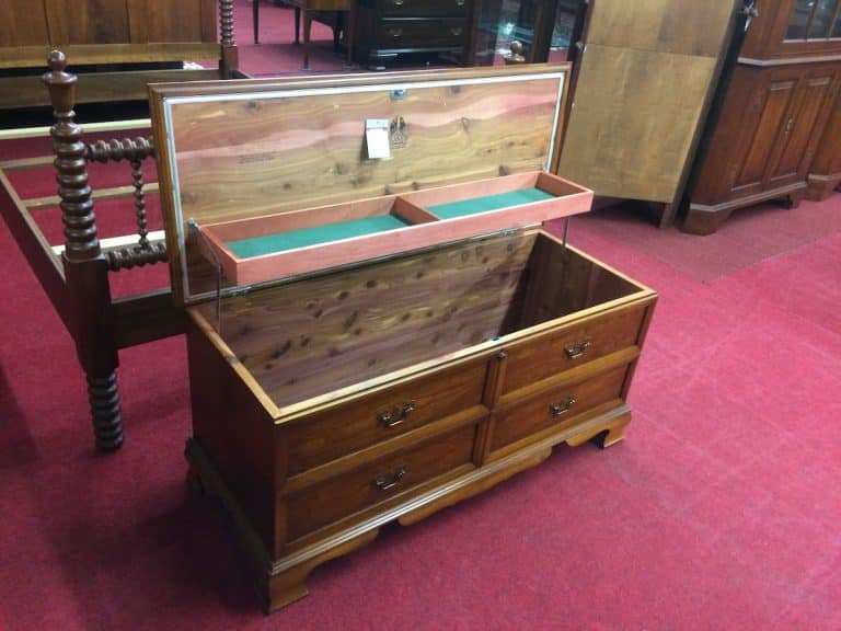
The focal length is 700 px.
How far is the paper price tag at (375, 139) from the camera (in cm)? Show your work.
Edges: (377, 118), (378, 159)
Physical size ~ 10.1 cm
Size in pixels = sqrt((378 - 377)**2 + (159 - 118)**2) = 41 px
Depth = focal length * physical size / size in pixels = 700 * 10.1 / 41 = 172.4 cm
